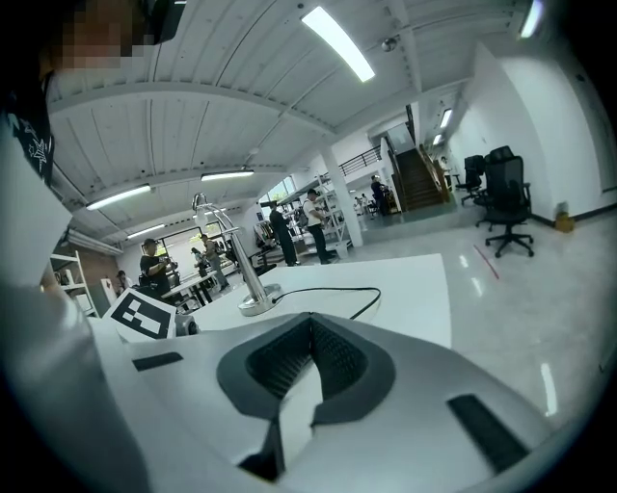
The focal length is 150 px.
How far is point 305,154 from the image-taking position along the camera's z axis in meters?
3.64

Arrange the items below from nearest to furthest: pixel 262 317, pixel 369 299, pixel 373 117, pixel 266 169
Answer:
1. pixel 369 299
2. pixel 262 317
3. pixel 373 117
4. pixel 266 169

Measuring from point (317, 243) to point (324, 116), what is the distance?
2646mm

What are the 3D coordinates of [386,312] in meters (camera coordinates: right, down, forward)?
(0.132, 0.121, 0.223)

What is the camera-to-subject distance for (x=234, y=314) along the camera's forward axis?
0.41 m

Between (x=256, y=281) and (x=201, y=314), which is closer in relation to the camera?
(x=256, y=281)

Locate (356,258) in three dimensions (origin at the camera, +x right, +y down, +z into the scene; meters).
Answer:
(0.902, 0.302, 2.789)

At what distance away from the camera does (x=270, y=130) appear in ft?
7.53

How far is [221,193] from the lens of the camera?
4182 mm

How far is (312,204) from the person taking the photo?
9.862 ft

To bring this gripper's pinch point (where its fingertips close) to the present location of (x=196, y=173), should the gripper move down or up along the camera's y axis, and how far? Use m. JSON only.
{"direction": "up", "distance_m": 1.530}

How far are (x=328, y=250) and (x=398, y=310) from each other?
320.3cm

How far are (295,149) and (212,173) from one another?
214.6 centimetres

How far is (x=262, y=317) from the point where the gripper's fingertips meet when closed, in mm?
304

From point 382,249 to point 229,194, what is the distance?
500.0 centimetres

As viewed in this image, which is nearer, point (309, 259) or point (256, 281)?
point (256, 281)

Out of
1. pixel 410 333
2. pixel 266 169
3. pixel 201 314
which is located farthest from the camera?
pixel 266 169

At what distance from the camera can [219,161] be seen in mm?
2605

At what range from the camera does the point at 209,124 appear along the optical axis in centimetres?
155.7

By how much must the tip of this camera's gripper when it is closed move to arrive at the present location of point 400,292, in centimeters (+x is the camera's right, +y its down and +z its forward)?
(18.7, 4.5, 14.9)

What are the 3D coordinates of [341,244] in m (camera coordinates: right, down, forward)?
(0.672, 0.017, 3.081)

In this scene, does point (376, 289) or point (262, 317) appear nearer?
point (376, 289)

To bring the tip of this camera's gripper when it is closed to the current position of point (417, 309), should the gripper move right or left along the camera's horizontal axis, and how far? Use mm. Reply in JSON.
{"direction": "right", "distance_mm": 183}

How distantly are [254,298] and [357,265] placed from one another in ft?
1.13

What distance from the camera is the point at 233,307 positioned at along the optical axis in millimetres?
468

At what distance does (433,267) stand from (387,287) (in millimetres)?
124

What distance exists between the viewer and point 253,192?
194.33 inches
